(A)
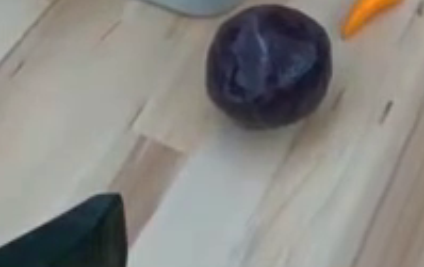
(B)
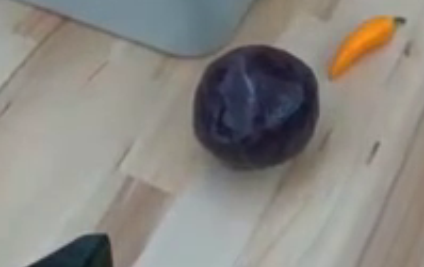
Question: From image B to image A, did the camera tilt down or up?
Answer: down

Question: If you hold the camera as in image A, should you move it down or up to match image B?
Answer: up

